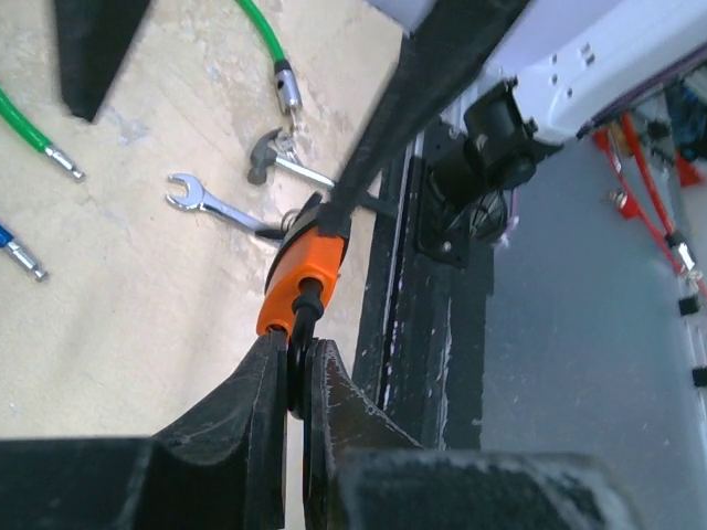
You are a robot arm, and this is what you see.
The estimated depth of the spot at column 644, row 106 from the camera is 94.3 centimetres.
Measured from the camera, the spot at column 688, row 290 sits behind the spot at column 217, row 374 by 42.8 centimetres.
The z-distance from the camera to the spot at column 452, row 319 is 50.5 centimetres.
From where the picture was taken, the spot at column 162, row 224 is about 38.1 centimetres away.
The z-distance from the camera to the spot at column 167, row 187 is 39.4 centimetres.
